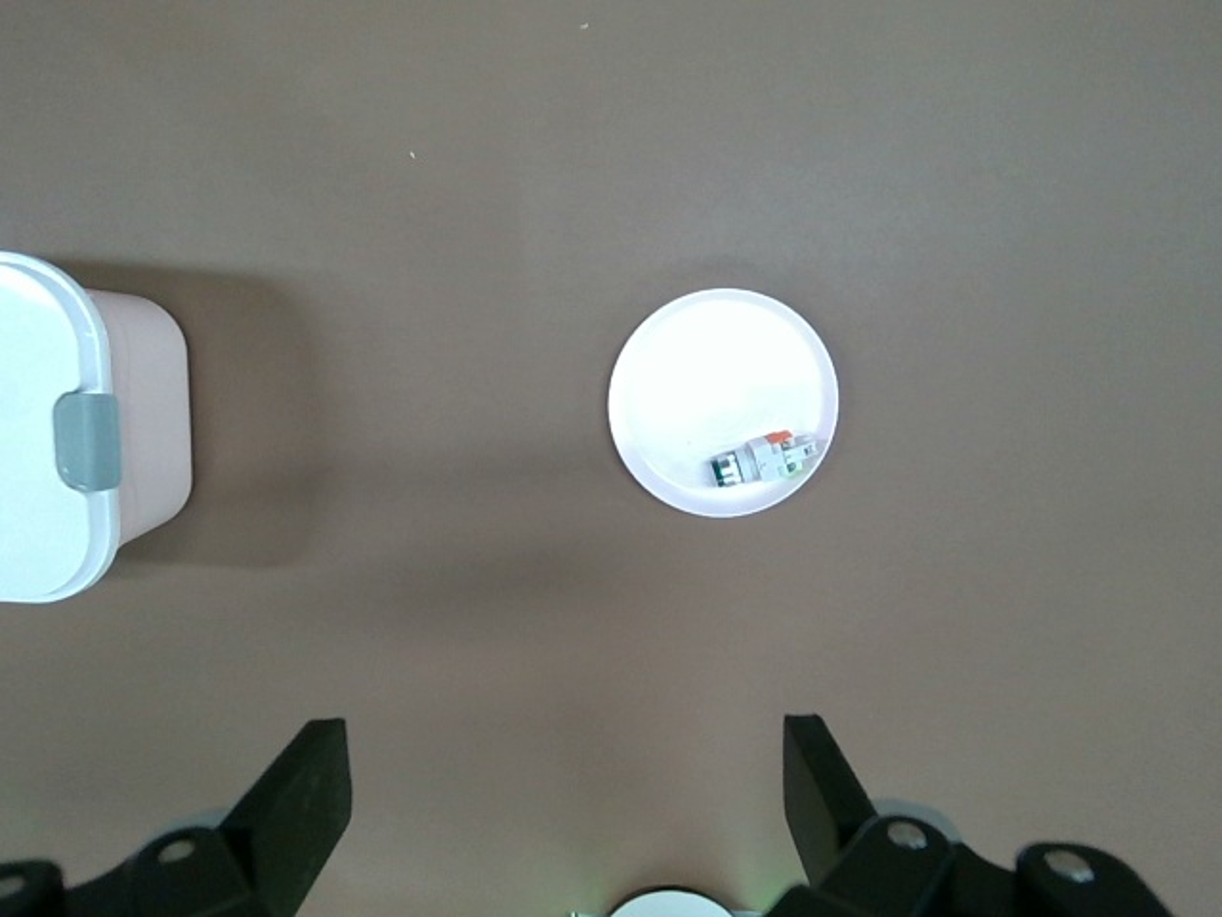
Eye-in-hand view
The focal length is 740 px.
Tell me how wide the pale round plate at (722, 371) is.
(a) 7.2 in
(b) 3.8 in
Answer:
a
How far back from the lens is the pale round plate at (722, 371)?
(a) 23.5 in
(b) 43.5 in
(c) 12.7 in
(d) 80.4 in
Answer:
a
